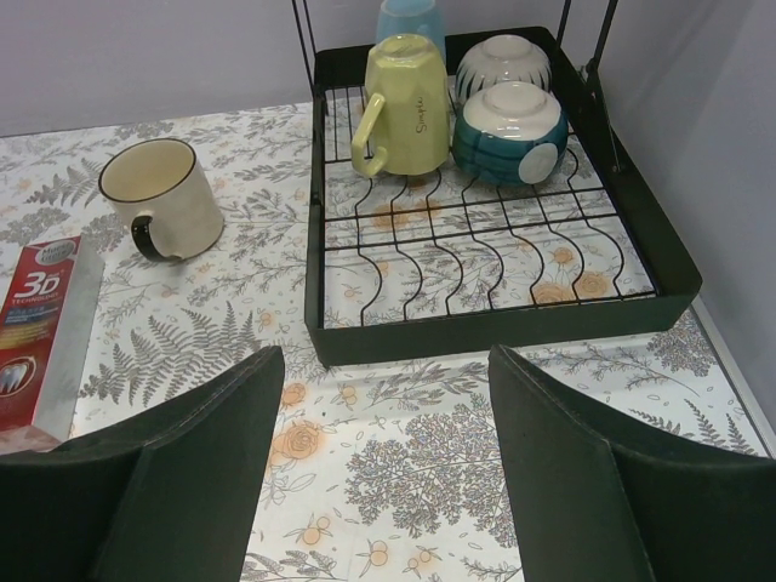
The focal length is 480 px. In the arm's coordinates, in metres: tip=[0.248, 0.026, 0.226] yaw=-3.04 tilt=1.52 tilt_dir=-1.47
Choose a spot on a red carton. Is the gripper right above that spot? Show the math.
Red carton: pixel (46, 315)
Spot straight below the gripper: (413, 517)
Error right in the image ≈ -0.304 m
Error up in the image ≈ 0.153 m
Image right, in the arm's axes = (cos(yaw), sin(yaw)) = (cos(-3.04), sin(-3.04)) = (-0.995, -0.101)
Image up, in the arm's axes = (-sin(yaw), cos(yaw)) = (0.101, -0.995)
Move = error right × image right + error up × image up = -0.304 × (-0.995, -0.101) + 0.153 × (0.101, -0.995) = (0.318, -0.122) m
Goal = tip + move = (0.248, 0.026) + (0.318, -0.122) = (0.566, -0.096) m
Distance to move = √(0.318² + (-0.122)²) = 0.341 m
Lined up (within 0.02 m)? 0.341 ≥ 0.02, so no
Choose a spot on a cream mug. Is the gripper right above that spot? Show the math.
Cream mug: pixel (163, 178)
Spot straight below the gripper: (413, 517)
Error right in the image ≈ -0.234 m
Error up in the image ≈ 0.297 m
Image right, in the arm's axes = (cos(yaw), sin(yaw)) = (cos(-3.04), sin(-3.04)) = (-0.995, -0.101)
Image up, in the arm's axes = (-sin(yaw), cos(yaw)) = (0.101, -0.995)
Move = error right × image right + error up × image up = -0.234 × (-0.995, -0.101) + 0.297 × (0.101, -0.995) = (0.263, -0.272) m
Goal = tip + move = (0.248, 0.026) + (0.263, -0.272) = (0.511, -0.246) m
Distance to move = √(0.263² + (-0.272)²) = 0.378 m
Lined up (within 0.02 m)? 0.378 ≥ 0.02, so no
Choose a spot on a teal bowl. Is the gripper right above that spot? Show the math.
Teal bowl: pixel (511, 138)
Spot straight below the gripper: (413, 517)
Error right in the image ≈ 0.101 m
Error up in the image ≈ 0.304 m
Image right, in the arm's axes = (cos(yaw), sin(yaw)) = (cos(-3.04), sin(-3.04)) = (-0.995, -0.101)
Image up, in the arm's axes = (-sin(yaw), cos(yaw)) = (0.101, -0.995)
Move = error right × image right + error up × image up = 0.101 × (-0.995, -0.101) + 0.304 × (0.101, -0.995) = (-0.070, -0.313) m
Goal = tip + move = (0.248, 0.026) + (-0.070, -0.313) = (0.178, -0.287) m
Distance to move = √((-0.070)² + (-0.313)²) = 0.321 m
Lined up (within 0.02 m)? 0.321 ≥ 0.02, so no
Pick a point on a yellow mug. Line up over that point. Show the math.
Yellow mug: pixel (405, 120)
Spot straight below the gripper: (413, 517)
Error right in the image ≈ 0.006 m
Error up in the image ≈ 0.322 m
Image right, in the arm's axes = (cos(yaw), sin(yaw)) = (cos(-3.04), sin(-3.04)) = (-0.995, -0.101)
Image up, in the arm's axes = (-sin(yaw), cos(yaw)) = (0.101, -0.995)
Move = error right × image right + error up × image up = 0.006 × (-0.995, -0.101) + 0.322 × (0.101, -0.995) = (0.027, -0.321) m
Goal = tip + move = (0.248, 0.026) + (0.027, -0.321) = (0.275, -0.295) m
Distance to move = √(0.027² + (-0.321)²) = 0.322 m
Already lined up (within 0.02 m)? 0.322 ≥ 0.02, so no
